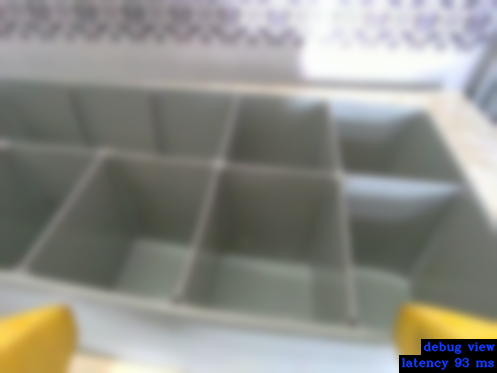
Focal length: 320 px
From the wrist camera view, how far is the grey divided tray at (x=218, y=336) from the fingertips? 1.1 inches
